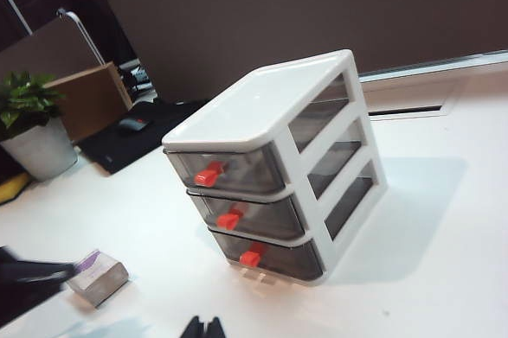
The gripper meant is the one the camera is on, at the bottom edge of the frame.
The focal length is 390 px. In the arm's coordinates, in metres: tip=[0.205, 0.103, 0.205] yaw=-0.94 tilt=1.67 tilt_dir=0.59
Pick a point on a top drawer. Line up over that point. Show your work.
Top drawer: pixel (235, 172)
Spot straight below the gripper: below the picture
Gap right in the picture: about -0.024 m
Gap up in the picture: about 0.229 m
Picture right, in the arm's axes = (cos(yaw), sin(yaw)) = (cos(-0.94), sin(-0.94)) = (0.590, -0.808)
Picture up, in the arm's axes = (-sin(yaw), cos(yaw)) = (0.808, 0.590)
Move = gap right * picture right + gap up * picture up = -0.024 * (0.590, -0.808) + 0.229 * (0.808, 0.590) = (0.171, 0.155) m
Goal = tip + move = (0.205, 0.103) + (0.171, 0.155) = (0.376, 0.258) m
Length of the move = sqrt(0.171^2 + 0.155^2) = 0.231 m
Lined up before the move (within 0.02 m)? 0.231 >= 0.02, so no
